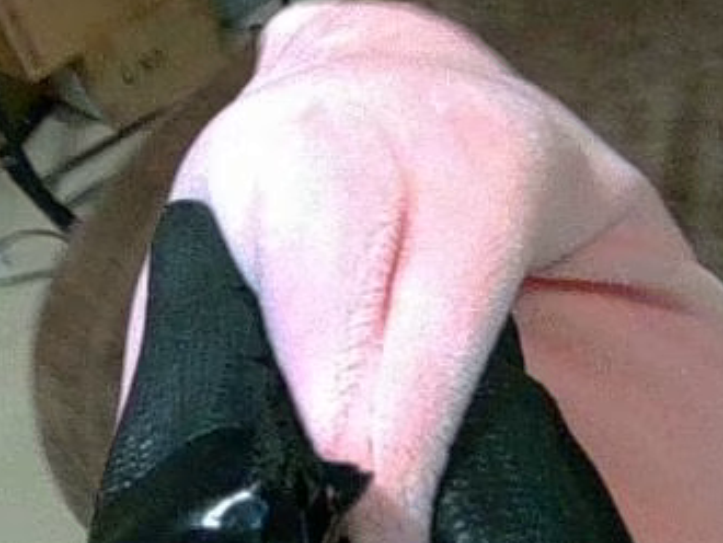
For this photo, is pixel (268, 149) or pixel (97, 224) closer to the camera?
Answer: pixel (268, 149)
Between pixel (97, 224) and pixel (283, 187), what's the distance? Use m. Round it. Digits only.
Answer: 0.51
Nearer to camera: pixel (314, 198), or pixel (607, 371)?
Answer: pixel (314, 198)
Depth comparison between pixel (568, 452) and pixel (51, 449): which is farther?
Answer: pixel (51, 449)
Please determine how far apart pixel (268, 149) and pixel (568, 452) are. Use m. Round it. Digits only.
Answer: 0.03
